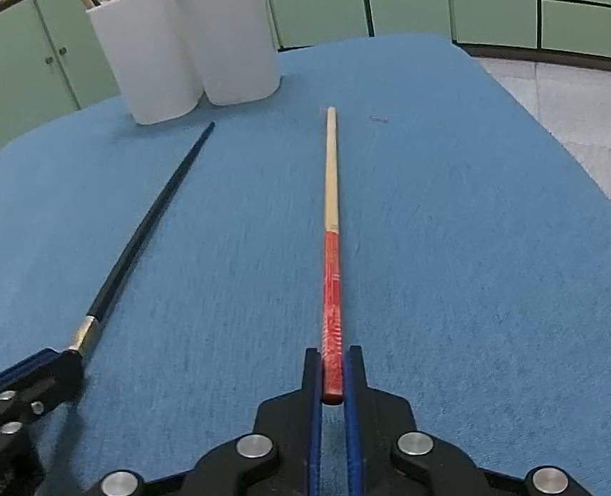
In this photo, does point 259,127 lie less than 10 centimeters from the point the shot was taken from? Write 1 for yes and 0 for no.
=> 0
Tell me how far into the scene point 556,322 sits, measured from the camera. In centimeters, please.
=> approximately 14.5 centimeters
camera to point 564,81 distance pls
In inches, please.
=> approximately 53.5 inches
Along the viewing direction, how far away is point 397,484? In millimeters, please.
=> approximately 68 millimeters
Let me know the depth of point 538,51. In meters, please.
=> approximately 1.484 meters
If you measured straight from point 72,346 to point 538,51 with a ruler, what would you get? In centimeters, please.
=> approximately 188.7 centimeters
